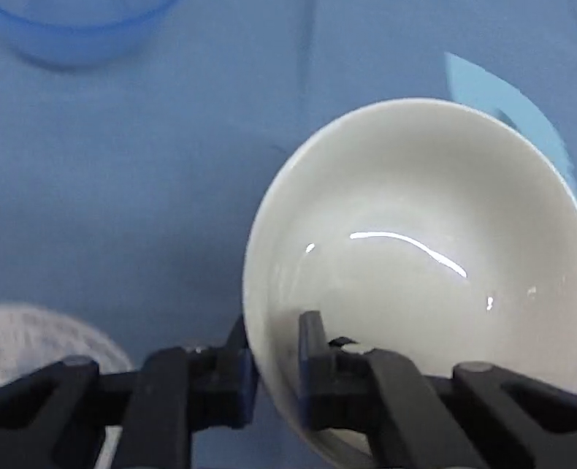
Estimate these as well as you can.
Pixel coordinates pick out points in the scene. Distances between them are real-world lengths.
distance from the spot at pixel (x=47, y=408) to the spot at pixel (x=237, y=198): 15.1 cm.
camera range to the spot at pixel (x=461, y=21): 32.7 cm.
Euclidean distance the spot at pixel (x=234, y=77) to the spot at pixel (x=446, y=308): 14.3 cm.
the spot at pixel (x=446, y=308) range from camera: 17.3 cm.
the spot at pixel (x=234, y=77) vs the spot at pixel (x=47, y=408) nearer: The spot at pixel (x=47, y=408).
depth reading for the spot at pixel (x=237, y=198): 22.2 cm.
